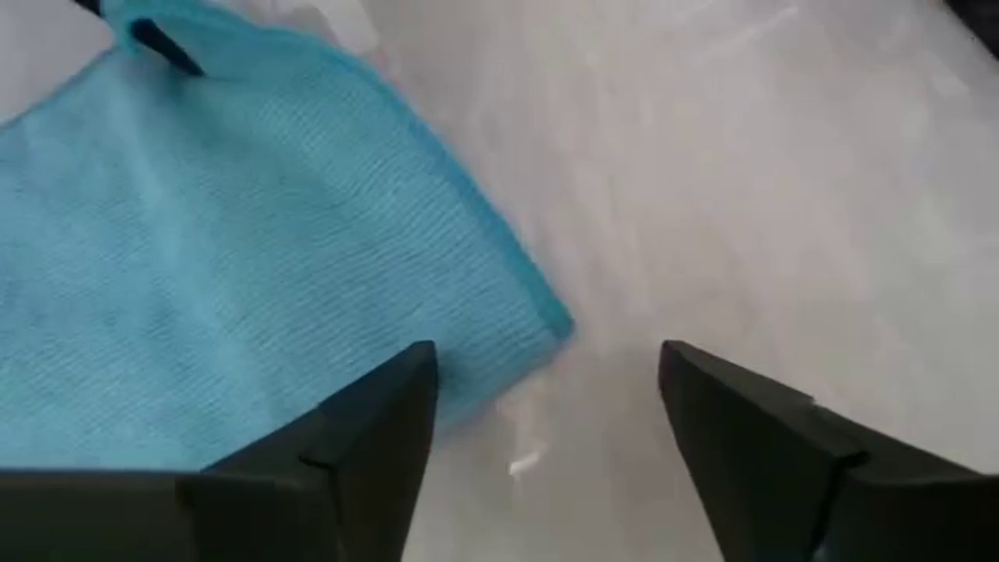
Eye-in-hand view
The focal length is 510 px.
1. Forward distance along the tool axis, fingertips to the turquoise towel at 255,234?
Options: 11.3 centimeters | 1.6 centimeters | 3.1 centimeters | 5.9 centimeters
3.1 centimeters
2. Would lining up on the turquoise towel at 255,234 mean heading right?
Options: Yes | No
No
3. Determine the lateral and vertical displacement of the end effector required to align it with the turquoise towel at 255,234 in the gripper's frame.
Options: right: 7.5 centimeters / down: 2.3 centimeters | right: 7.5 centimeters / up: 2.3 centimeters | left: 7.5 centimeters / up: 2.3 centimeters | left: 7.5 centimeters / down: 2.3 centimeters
left: 7.5 centimeters / up: 2.3 centimeters
